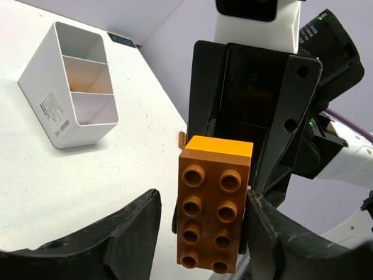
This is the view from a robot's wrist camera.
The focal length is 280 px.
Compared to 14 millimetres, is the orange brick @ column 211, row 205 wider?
Yes

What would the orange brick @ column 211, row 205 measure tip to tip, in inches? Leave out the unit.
2.7

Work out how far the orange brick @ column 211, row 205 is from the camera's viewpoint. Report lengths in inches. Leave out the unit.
5.1

